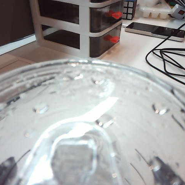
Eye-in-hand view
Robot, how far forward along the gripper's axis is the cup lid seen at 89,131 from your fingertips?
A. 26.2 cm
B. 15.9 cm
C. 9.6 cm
C
